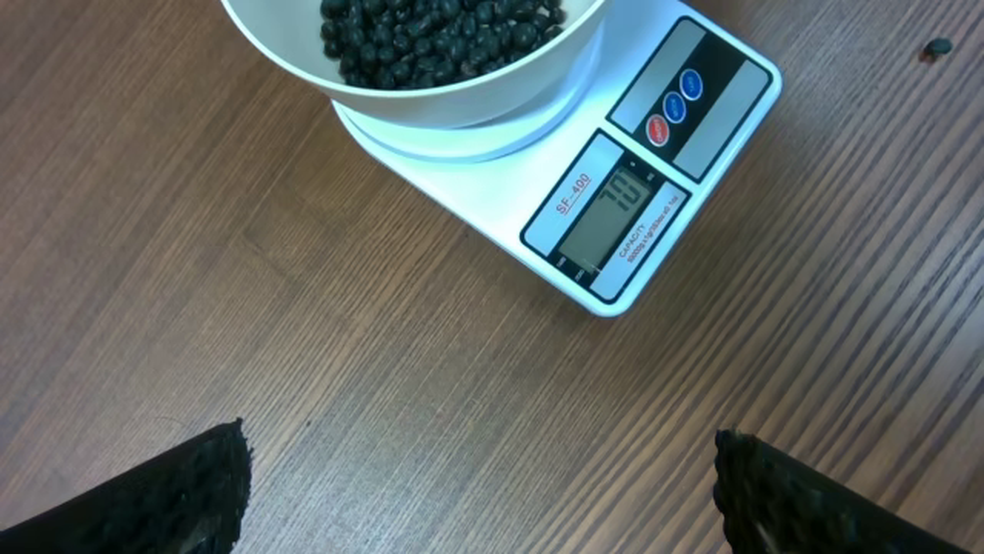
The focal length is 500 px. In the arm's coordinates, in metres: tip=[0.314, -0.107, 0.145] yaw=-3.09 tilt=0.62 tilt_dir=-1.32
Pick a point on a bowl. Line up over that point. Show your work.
Bowl: at (279, 23)
Going straight down, the gripper lands at: (536, 394)
Offset right in the image ≈ -0.099 m
Offset up in the image ≈ 0.152 m
Image right, in the arm's axes = (cos(yaw), sin(yaw)) = (cos(-3.09), sin(-3.09)) = (-0.999, -0.052)
Image up, in the arm's axes = (-sin(yaw), cos(yaw)) = (0.052, -0.999)
Move = offset right · image right + offset up · image up = -0.099 · (-0.999, -0.052) + 0.152 · (0.052, -0.999) = (0.107, -0.147) m
New position = tip + move = (0.314, -0.107) + (0.107, -0.147) = (0.421, -0.254) m
Length of the move = √(0.107² + (-0.147)²) = 0.182 m
Already lined up (within 0.02 m)? 0.182 ≥ 0.02, so no
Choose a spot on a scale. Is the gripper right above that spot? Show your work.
Scale: at (578, 177)
Going straight down, the gripper lands at: (536, 394)
Offset right in the image ≈ 0.022 m
Offset up in the image ≈ 0.104 m
Image right, in the arm's axes = (cos(yaw), sin(yaw)) = (cos(-3.09), sin(-3.09)) = (-0.999, -0.052)
Image up, in the arm's axes = (-sin(yaw), cos(yaw)) = (0.052, -0.999)
Move = offset right · image right + offset up · image up = 0.022 · (-0.999, -0.052) + 0.104 · (0.052, -0.999) = (-0.017, -0.105) m
New position = tip + move = (0.314, -0.107) + (-0.017, -0.105) = (0.297, -0.212) m
Length of the move = √((-0.017)² + (-0.105)²) = 0.106 m
Lined up (within 0.02 m)? 0.106 ≥ 0.02, so no
